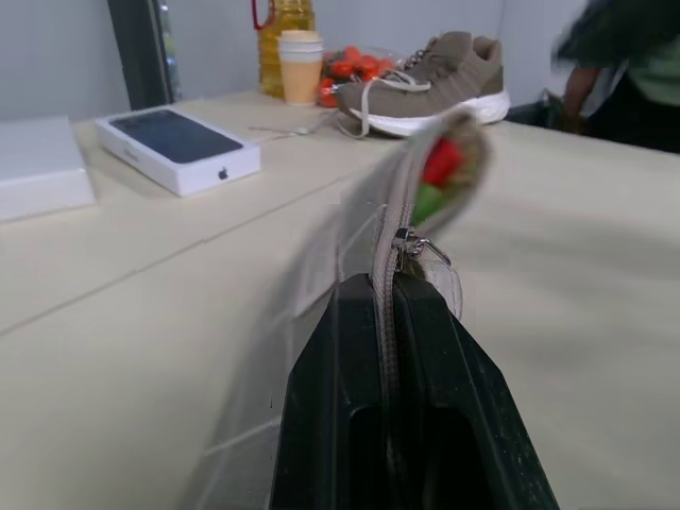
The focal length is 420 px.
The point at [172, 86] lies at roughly 841 mm from the camera.
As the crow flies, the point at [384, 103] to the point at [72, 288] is 385 mm.
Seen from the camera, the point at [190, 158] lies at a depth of 368 mm.
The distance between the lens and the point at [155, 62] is 803 mm.
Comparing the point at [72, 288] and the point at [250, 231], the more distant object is the point at [250, 231].
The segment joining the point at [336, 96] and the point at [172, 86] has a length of 490 mm.
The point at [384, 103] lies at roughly 500 mm from the camera.
